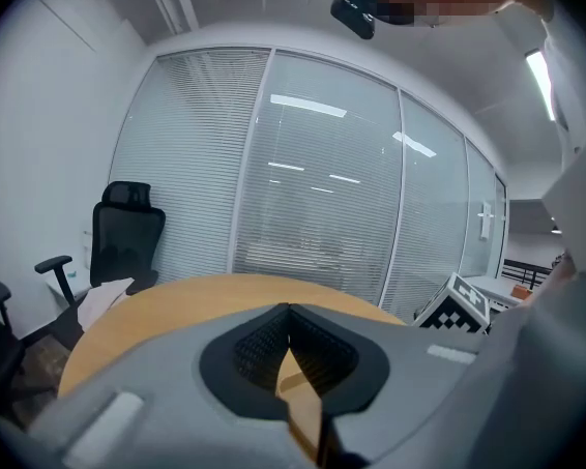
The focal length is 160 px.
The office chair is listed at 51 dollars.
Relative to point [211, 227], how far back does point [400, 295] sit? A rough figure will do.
Point [400, 295] sits 242mm further back.
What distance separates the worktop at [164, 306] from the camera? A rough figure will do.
Close to 384mm.
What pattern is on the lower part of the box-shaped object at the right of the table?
Black and white checks
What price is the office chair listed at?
51 dollars
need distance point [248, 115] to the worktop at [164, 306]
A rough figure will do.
Estimated: 1104mm.
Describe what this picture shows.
A wide-angle view past a gripper's dark jaws shows an office with a round wooden-topped table, a black office chair and a glass partition with blinds.
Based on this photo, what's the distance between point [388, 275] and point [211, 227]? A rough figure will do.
Around 1301mm.
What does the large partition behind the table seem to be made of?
It seems to be made of glass panels set in a thin frame, with blinds.
